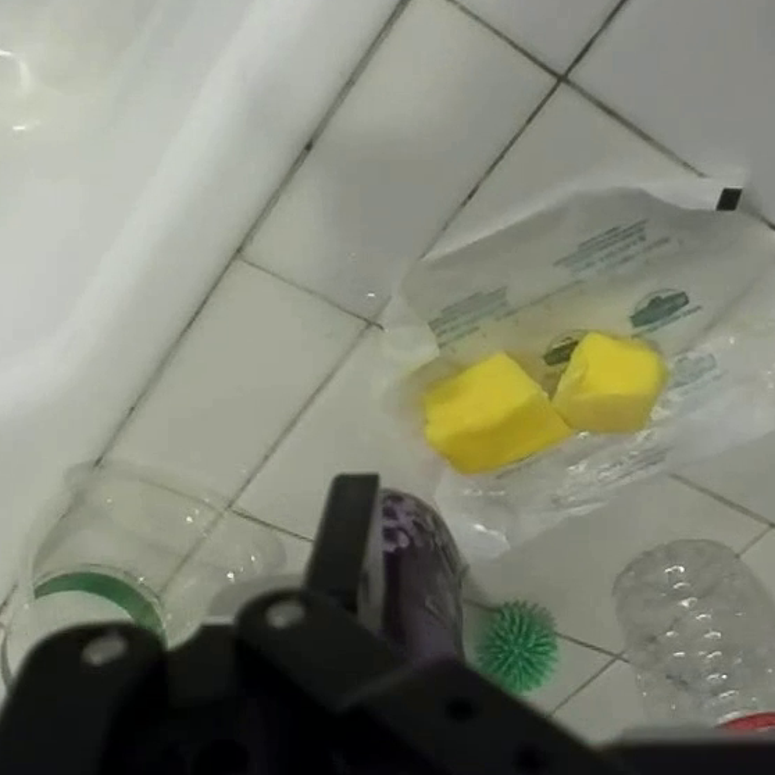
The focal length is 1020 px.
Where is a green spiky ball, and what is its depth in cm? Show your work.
Position in the image: (518, 647)
Opposite edges: (479, 639), (557, 655)
Apparent size = √((557 - 479)² + (655 - 639)²) = 80 px
Real size ≈ 3.6 cm
Depth = focal length · real size / apparent size = 1020 · 3.6 / 80 = 45.9 cm
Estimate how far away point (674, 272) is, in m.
0.37
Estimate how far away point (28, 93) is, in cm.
47.2
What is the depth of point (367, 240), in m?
0.35
